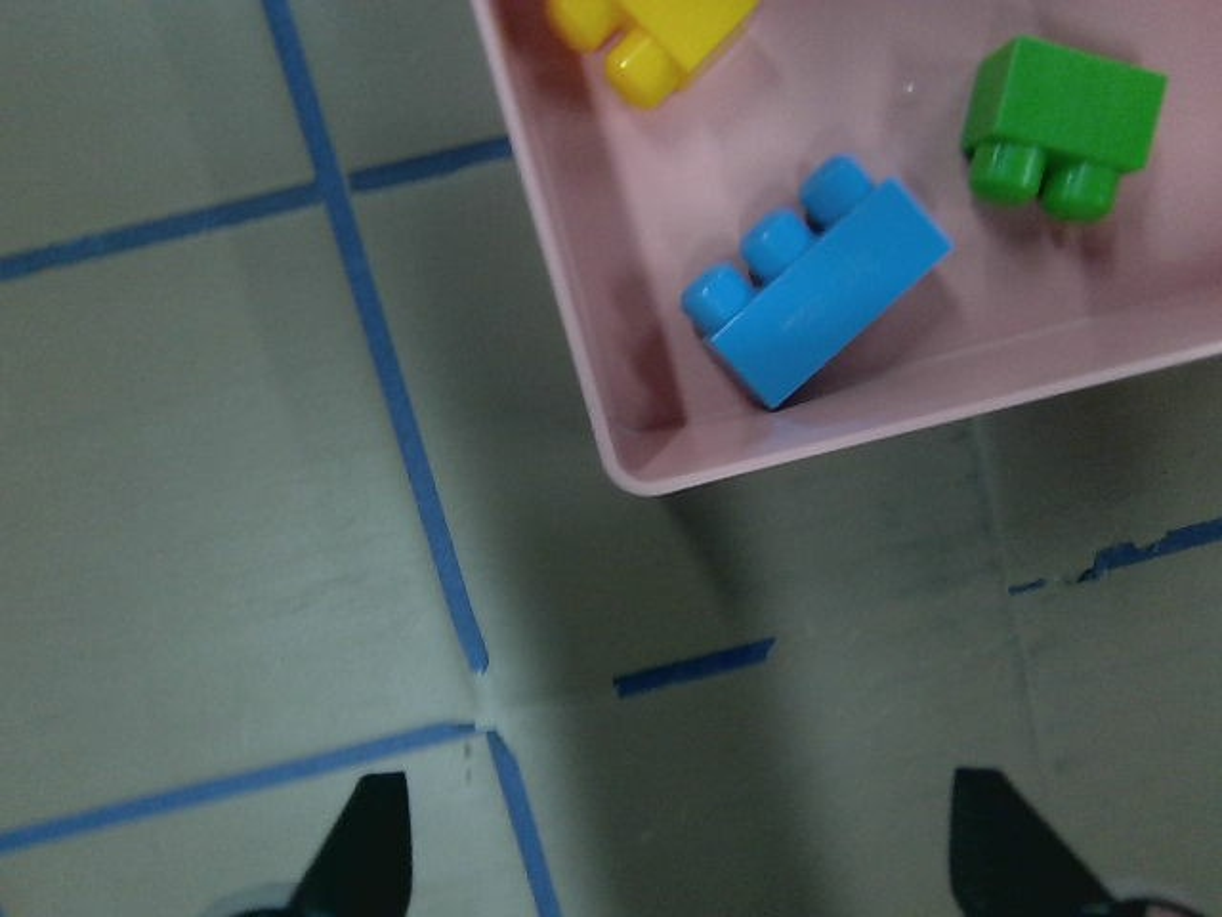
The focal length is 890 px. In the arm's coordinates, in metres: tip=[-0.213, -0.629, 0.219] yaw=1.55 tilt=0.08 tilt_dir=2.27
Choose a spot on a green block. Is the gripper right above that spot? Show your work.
Green block: pixel (1062, 119)
Going straight down, the gripper lands at: (618, 562)
Error right in the picture ≈ 0.169 m
Error up in the picture ≈ 0.175 m
Picture right, in the arm's axes = (cos(yaw), sin(yaw)) = (cos(1.55), sin(1.55)) = (0.021, 1.000)
Picture up, in the arm's axes = (-sin(yaw), cos(yaw)) = (-1.000, 0.021)
Move = error right × picture right + error up × picture up = 0.169 × (0.021, 1.000) + 0.175 × (-1.000, 0.021) = (-0.171, 0.173) m
Goal = tip + move = (-0.213, -0.629) + (-0.171, 0.173) = (-0.384, -0.456) m
Length of the move = √((-0.171)² + 0.173²) = 0.243 m
Lined up (within 0.02 m)? 0.243 ≥ 0.02, so no
